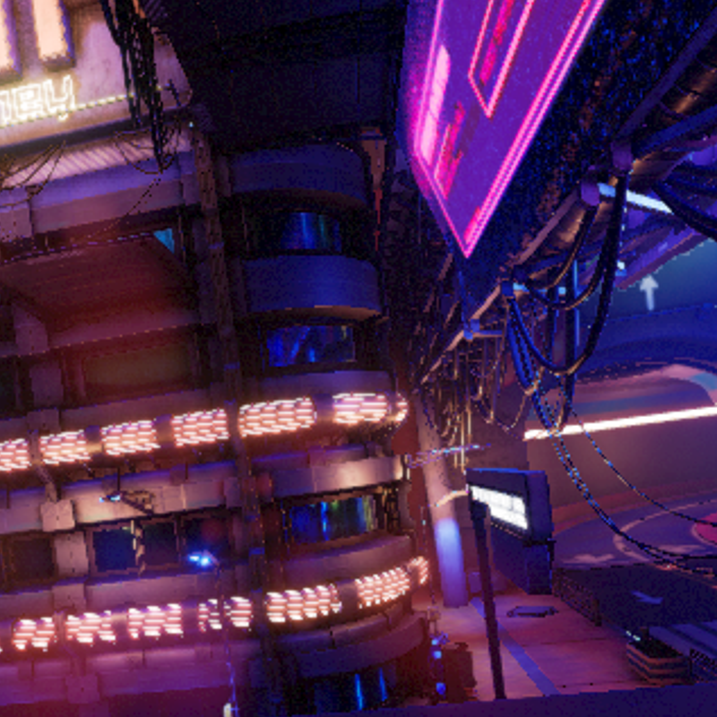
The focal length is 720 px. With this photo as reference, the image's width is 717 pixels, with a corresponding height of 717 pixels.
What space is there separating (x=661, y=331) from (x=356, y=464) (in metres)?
26.6

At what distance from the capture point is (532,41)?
9.61 meters

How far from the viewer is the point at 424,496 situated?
136ft

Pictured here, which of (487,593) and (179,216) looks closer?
(487,593)

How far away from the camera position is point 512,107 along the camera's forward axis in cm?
1094

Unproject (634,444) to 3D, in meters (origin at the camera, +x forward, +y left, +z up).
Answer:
(77.05, -26.82, -9.37)

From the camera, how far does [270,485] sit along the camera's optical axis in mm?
17888

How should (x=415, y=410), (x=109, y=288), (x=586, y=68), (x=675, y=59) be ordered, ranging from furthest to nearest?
(x=415, y=410) → (x=109, y=288) → (x=586, y=68) → (x=675, y=59)

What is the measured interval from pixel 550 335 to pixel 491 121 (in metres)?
4.72

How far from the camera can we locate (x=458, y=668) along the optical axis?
20.0 m

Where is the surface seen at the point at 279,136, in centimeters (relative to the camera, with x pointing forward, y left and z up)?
(1873, 207, 512)

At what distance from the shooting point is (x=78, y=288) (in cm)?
1700

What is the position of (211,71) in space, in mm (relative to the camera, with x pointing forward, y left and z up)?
(15106, 2975, 5377)

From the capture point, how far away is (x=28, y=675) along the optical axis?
1714cm

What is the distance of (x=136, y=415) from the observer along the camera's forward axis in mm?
18277

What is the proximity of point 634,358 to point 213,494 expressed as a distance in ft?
102

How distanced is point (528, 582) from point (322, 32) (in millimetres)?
10757

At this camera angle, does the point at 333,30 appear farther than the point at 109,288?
No

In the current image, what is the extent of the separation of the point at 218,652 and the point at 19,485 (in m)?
6.95

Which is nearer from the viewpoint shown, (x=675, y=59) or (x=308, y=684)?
(x=675, y=59)

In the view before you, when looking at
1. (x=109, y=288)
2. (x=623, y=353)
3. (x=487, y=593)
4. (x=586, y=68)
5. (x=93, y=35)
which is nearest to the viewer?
(x=586, y=68)

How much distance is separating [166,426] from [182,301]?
3262 mm

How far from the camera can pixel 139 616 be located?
54.8 feet
